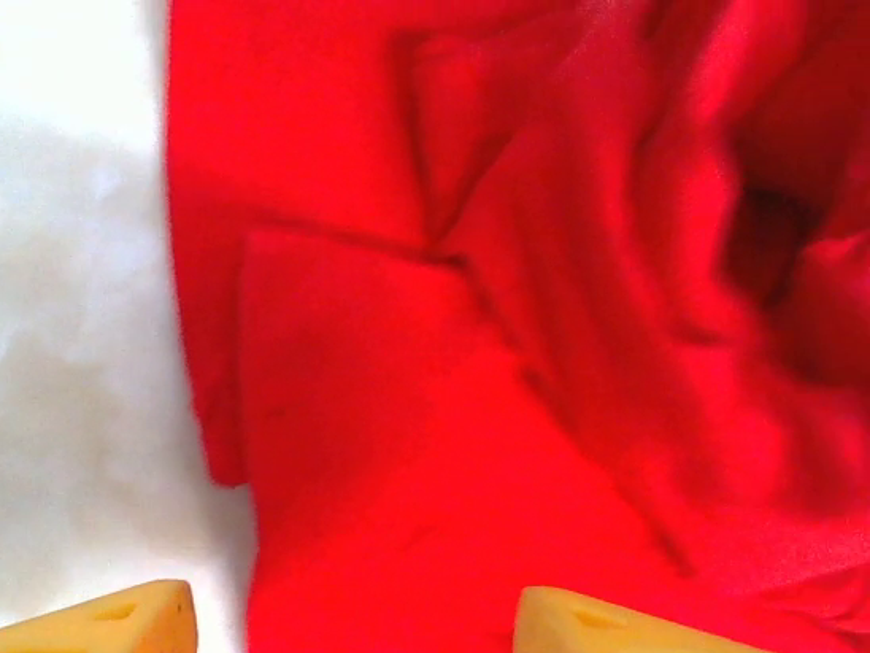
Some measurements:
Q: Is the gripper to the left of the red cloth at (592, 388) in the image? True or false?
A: True
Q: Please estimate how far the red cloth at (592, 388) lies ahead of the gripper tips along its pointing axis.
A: 4.8cm
